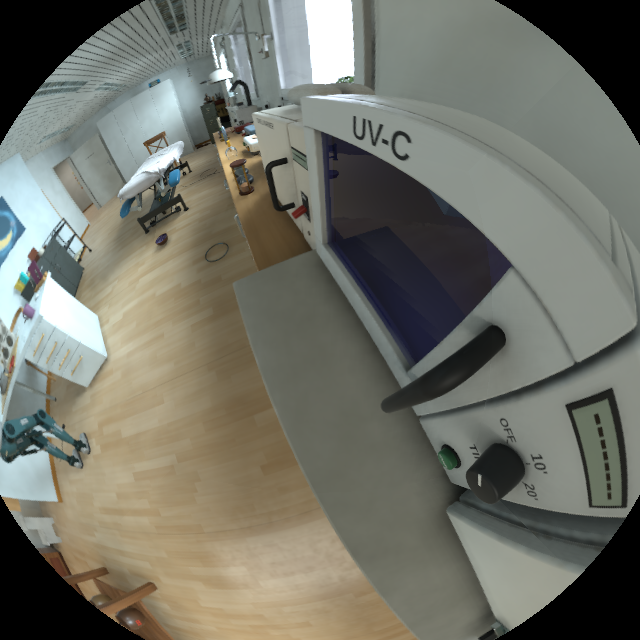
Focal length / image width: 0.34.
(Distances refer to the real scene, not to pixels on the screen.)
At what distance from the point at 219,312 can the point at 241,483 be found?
40.76 inches

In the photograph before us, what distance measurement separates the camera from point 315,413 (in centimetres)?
21.5

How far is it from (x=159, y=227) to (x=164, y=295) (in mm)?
1245

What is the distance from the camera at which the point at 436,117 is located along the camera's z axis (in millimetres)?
71

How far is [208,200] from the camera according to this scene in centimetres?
208.9

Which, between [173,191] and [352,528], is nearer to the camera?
[352,528]

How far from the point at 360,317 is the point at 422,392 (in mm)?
170

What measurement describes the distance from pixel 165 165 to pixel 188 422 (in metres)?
2.40

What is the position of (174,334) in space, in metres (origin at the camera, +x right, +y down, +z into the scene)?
(-0.997, 0.099, 1.277)

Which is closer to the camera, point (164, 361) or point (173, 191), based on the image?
point (164, 361)

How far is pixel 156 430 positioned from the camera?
3.186 ft

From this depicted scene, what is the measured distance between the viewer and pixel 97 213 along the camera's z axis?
314.1 centimetres

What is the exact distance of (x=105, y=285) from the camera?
163.4 cm

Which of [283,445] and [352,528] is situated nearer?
[352,528]

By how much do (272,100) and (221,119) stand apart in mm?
4081

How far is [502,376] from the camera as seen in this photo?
0.08 meters

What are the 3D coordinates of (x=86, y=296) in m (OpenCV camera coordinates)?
(-2.917, -0.294, 1.612)

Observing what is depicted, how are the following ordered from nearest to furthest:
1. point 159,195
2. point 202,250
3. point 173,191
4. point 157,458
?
point 157,458 < point 202,250 < point 159,195 < point 173,191

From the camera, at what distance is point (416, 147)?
0.227ft

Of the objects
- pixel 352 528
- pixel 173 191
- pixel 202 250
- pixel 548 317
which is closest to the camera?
pixel 548 317

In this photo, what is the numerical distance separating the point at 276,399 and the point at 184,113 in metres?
6.77

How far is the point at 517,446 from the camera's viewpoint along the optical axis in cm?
6.9

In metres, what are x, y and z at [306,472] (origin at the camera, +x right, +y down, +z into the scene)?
(-0.014, 0.155, 0.186)
